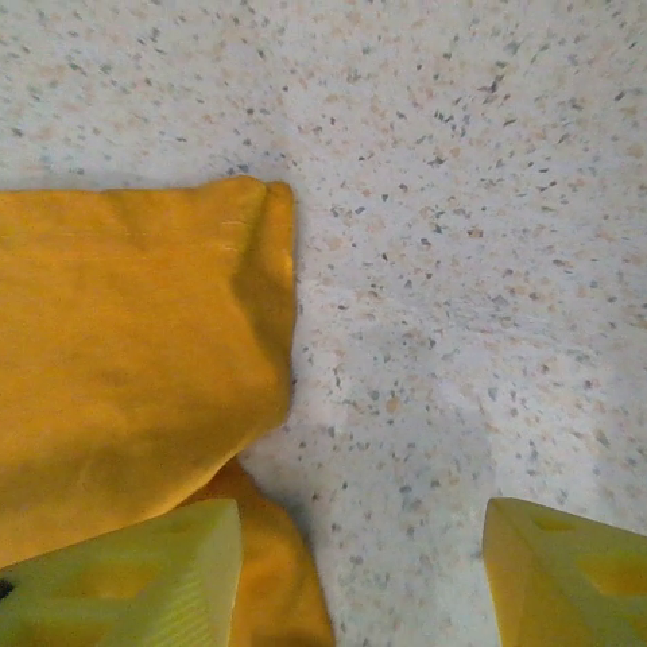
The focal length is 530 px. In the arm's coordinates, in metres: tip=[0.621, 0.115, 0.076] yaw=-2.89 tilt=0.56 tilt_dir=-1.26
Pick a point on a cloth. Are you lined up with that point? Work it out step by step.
Cloth: pixel (107, 330)
Where the gripper would land: (367, 473)
Offset right in the picture: about -0.075 m
Offset up in the picture: about 0.040 m
Picture right, in the arm's axes = (cos(yaw), sin(yaw)) = (cos(-2.89), sin(-2.89)) = (-0.969, -0.249)
Picture up, in the arm's axes = (-sin(yaw), cos(yaw)) = (0.249, -0.969)
Move = offset right * picture right + offset up * picture up = -0.075 * (-0.969, -0.249) + 0.040 * (0.249, -0.969) = (0.083, -0.020) m
Goal = tip + move = (0.621, 0.115) + (0.083, -0.020) = (0.704, 0.095) m
Distance to move = sqrt(0.083^2 + (-0.020)^2) = 0.085 m
Lined up (within 0.02 m)? 0.085 >= 0.02, so no
